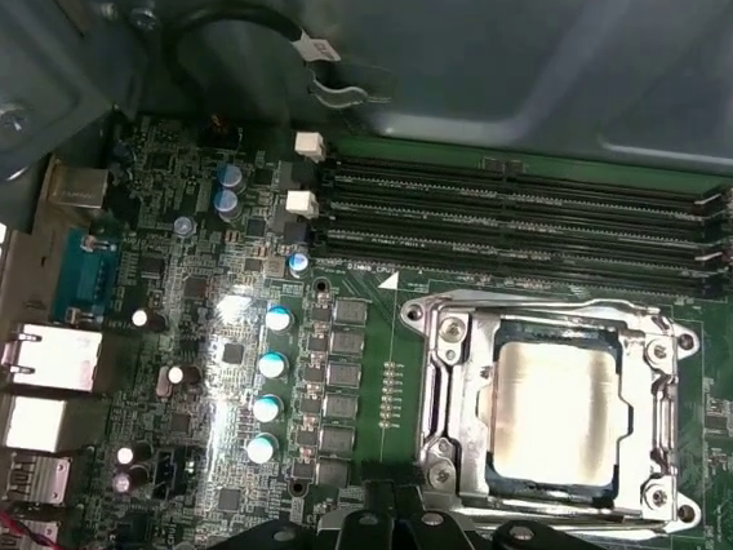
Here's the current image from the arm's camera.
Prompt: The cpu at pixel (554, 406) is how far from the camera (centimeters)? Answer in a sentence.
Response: Along the camera's viewing axis, the cpu at pixel (554, 406) is 16.5 centimeters out.

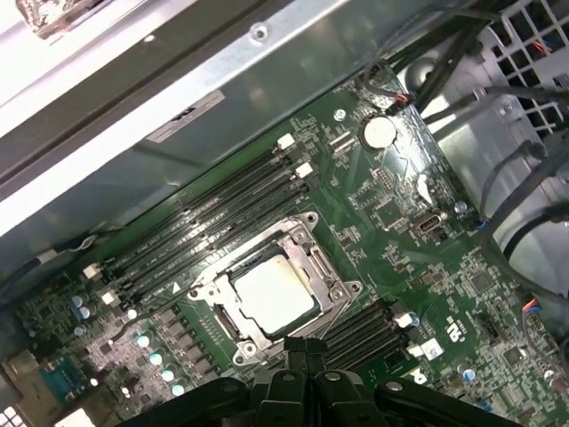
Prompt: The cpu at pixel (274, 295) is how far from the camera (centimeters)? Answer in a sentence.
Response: Along the camera's viewing axis, the cpu at pixel (274, 295) is 23.5 centimeters out.

